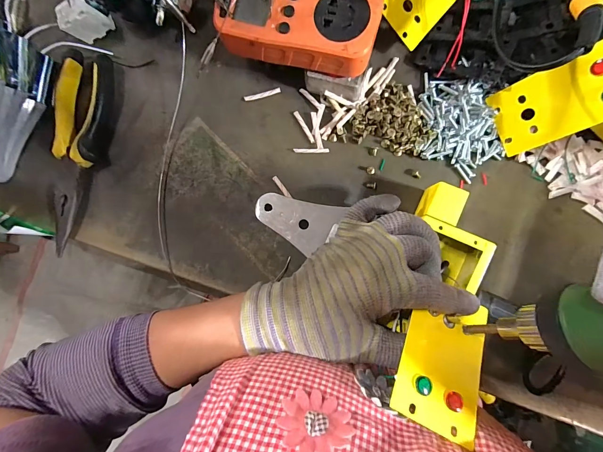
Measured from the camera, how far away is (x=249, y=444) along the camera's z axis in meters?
0.15

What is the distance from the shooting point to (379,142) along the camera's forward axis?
0.29 m

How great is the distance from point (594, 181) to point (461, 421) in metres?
0.25

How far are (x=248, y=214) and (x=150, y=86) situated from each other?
162mm

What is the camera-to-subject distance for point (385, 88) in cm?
28.6

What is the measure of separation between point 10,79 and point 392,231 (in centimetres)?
34.1

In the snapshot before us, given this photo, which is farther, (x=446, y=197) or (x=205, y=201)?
(x=205, y=201)

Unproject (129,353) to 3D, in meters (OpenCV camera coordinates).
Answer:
(-0.129, 0.096, 0.222)

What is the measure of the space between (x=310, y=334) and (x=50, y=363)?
20.2 centimetres

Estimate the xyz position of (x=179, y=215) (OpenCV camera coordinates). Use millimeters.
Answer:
(-121, -10, 292)

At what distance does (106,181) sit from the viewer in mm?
296

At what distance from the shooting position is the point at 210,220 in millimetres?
289

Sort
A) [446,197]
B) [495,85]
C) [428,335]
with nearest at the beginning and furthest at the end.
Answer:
[428,335]
[446,197]
[495,85]

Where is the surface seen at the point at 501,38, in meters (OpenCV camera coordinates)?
(0.174, -0.163, 0.257)

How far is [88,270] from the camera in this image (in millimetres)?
1152

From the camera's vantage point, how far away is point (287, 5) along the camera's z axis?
228 mm

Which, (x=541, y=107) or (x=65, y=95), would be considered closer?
(x=541, y=107)

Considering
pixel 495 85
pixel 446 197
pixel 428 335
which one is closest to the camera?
pixel 428 335

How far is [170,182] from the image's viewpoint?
29.4 cm

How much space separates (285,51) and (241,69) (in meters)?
0.08

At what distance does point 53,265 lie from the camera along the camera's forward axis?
3.644 ft

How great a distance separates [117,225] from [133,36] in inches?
7.55
